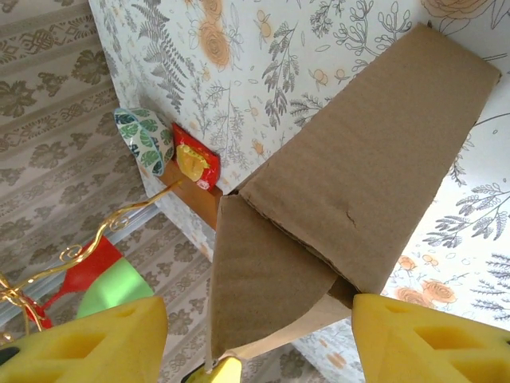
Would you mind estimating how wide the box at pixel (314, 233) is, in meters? About 0.056 m.
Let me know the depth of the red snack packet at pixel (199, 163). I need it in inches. Roughly 18.7 in.
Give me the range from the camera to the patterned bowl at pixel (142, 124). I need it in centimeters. Maybe 44.6 cm.
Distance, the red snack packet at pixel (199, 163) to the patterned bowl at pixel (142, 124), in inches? About 3.9 in.
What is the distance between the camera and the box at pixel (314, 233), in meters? It's 0.102 m away.
